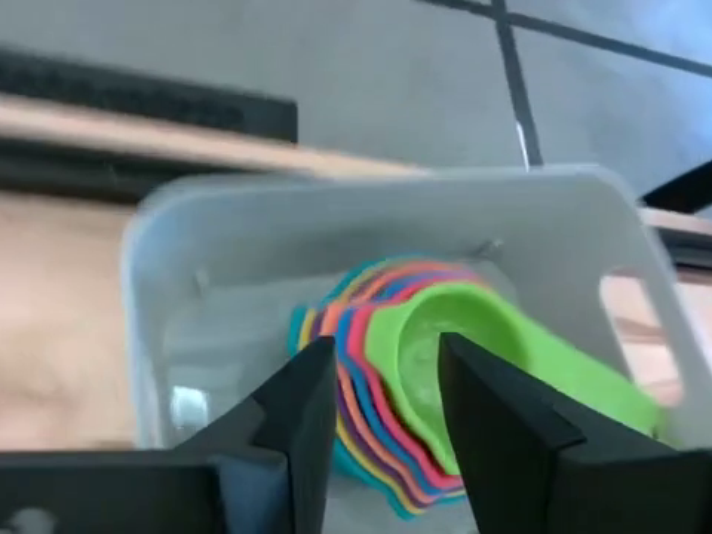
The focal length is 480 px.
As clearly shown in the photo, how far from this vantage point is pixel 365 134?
1.167 m

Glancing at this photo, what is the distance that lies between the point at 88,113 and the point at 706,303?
37.5cm

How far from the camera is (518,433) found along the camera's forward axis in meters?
0.068

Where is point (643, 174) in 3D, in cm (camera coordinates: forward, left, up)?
(143.5, -84.7, 27.3)

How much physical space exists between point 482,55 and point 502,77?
0.087 metres

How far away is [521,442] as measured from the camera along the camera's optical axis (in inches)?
2.65

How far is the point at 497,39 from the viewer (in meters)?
1.469

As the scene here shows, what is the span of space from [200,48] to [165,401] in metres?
1.120

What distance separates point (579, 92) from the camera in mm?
1494

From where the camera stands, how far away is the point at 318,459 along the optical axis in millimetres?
76

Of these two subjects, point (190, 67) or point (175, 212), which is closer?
point (175, 212)

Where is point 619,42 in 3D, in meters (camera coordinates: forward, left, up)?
(1.649, -0.893, 0.763)

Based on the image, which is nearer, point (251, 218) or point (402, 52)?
point (251, 218)

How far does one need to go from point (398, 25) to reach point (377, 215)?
1.341 metres

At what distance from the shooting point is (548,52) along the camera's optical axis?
59.44 inches

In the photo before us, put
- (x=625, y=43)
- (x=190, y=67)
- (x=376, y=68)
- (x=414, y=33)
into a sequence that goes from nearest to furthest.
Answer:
(x=190, y=67) < (x=376, y=68) < (x=414, y=33) < (x=625, y=43)

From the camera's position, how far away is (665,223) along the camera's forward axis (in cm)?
31.2

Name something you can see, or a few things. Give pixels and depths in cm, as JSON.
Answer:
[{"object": "measuring cups", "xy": [416, 371], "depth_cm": 15.0}, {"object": "basket", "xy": [309, 208], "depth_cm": 15.9}]
